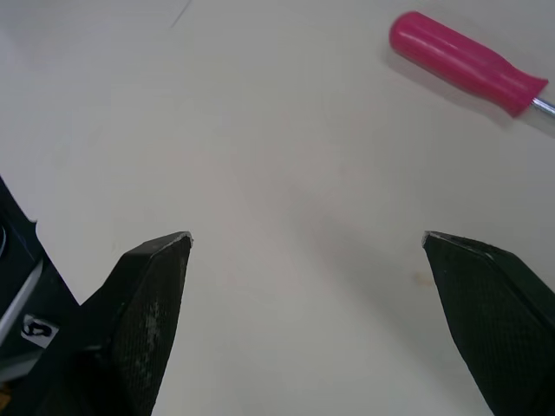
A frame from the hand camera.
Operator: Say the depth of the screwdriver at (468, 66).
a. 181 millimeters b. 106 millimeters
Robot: a. 181 millimeters
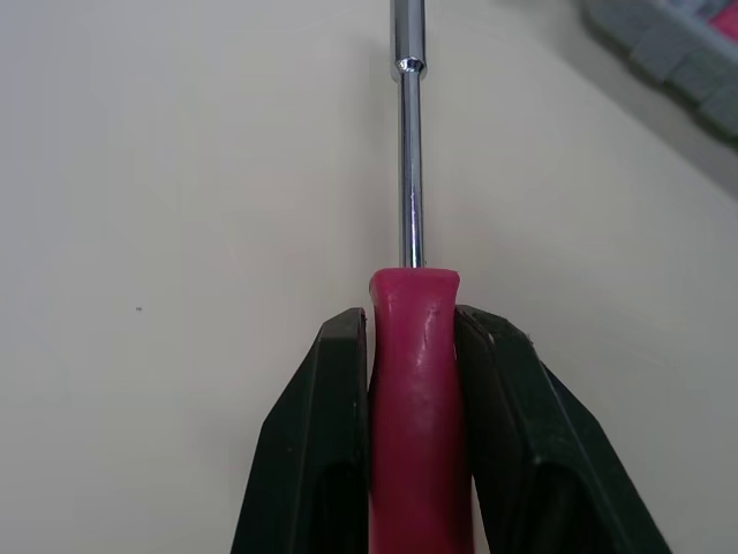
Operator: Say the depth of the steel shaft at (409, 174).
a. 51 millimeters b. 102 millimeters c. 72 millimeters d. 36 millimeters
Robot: b. 102 millimeters
